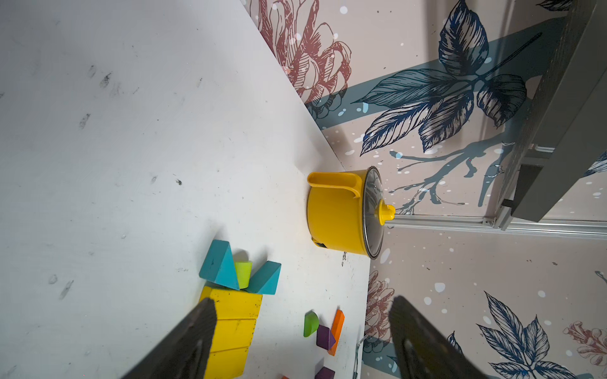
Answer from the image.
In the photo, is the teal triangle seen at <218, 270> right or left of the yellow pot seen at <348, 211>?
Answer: left
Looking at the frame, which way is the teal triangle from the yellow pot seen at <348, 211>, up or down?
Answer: down
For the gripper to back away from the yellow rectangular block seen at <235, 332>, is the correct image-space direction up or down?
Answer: up
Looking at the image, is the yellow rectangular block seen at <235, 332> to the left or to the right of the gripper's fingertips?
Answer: left
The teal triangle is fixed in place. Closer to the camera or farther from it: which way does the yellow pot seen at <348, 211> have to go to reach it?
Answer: closer
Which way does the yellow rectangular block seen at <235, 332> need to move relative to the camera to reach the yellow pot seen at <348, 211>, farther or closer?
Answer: farther
